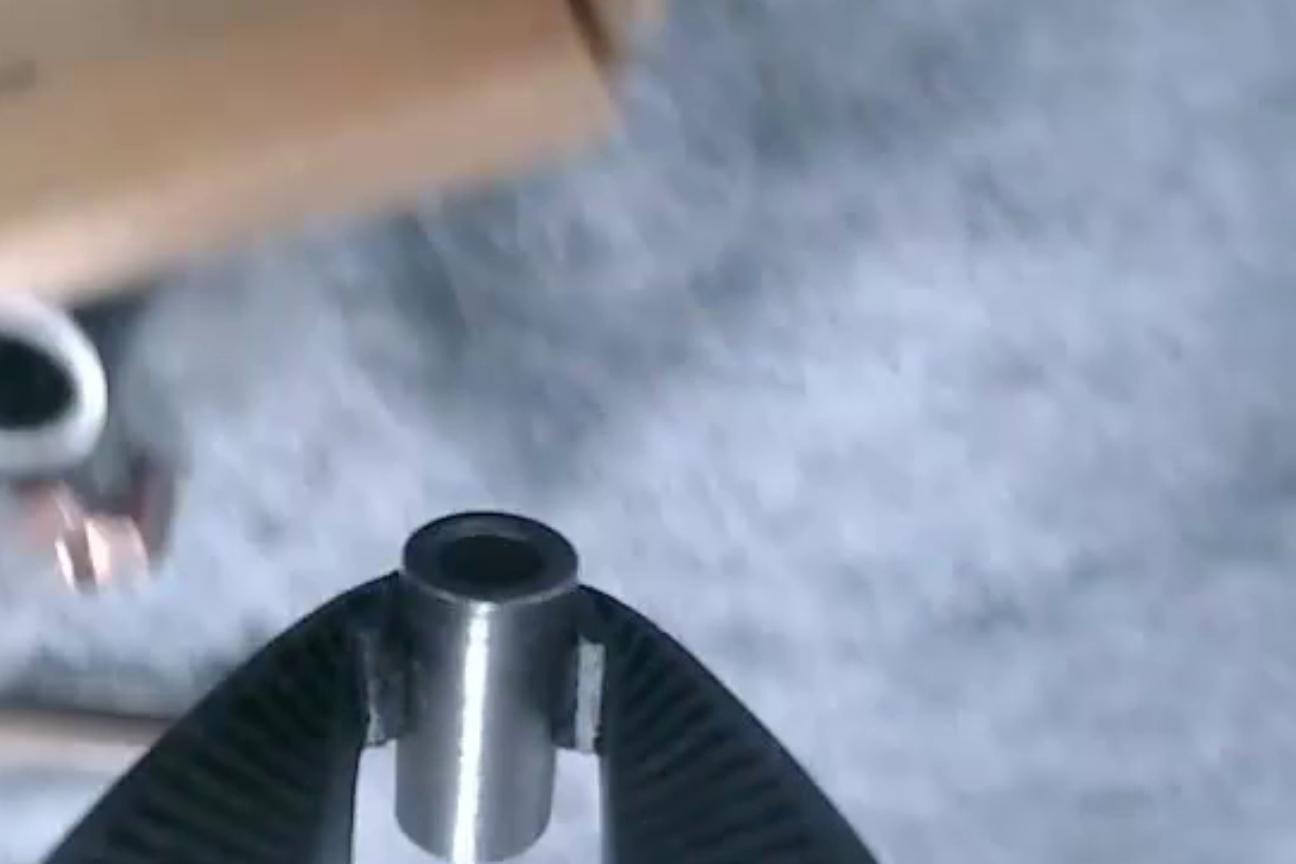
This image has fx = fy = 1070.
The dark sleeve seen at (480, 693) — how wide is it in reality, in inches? 1.0
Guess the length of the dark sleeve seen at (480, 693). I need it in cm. 3.9
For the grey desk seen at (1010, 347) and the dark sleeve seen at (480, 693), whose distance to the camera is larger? grey desk
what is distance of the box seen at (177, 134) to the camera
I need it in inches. 3.3
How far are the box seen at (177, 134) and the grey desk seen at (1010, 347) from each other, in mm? 101
